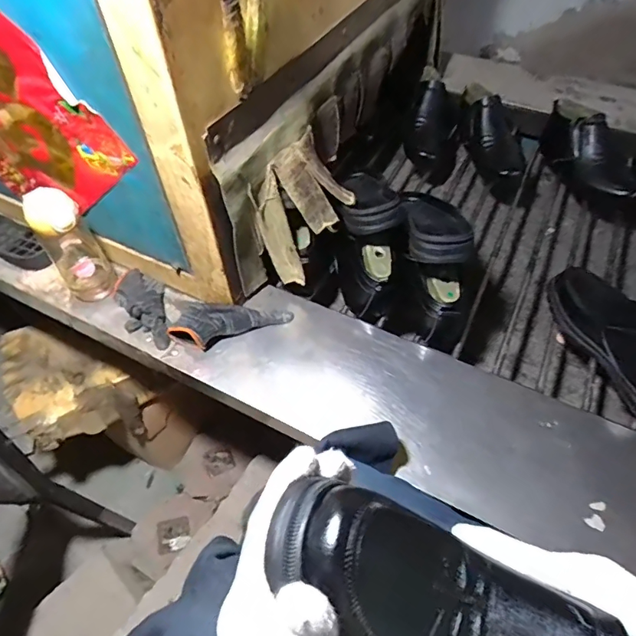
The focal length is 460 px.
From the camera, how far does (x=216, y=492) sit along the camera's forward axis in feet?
3.982

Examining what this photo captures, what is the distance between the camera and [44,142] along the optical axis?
648 millimetres

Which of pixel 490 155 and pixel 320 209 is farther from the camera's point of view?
pixel 490 155

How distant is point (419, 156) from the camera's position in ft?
3.494

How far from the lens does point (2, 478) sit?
0.791 m

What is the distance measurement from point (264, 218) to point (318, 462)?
1.505ft

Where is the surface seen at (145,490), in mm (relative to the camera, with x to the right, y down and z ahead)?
(-475, 473, 1273)

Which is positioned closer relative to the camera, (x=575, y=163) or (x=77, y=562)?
(x=575, y=163)

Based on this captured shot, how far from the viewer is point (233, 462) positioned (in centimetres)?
127.5

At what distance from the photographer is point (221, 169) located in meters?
0.570

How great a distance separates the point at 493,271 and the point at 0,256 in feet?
3.055

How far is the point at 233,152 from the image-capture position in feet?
1.928

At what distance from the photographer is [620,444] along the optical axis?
60.5 centimetres

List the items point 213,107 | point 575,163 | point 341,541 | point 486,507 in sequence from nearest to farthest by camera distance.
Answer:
point 341,541 → point 213,107 → point 486,507 → point 575,163

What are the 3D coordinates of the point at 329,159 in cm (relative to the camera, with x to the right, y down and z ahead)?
(2.2, -29.1, 84.9)

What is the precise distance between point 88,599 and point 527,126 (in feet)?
4.648

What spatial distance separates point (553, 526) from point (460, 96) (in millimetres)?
1011

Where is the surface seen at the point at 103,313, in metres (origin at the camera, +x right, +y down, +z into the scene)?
(-0.353, -0.007, 0.763)

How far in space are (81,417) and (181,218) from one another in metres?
0.595

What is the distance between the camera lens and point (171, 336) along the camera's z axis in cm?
71.8

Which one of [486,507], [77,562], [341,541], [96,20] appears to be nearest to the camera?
[341,541]

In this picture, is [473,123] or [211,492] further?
[211,492]

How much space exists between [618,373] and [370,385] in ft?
1.211
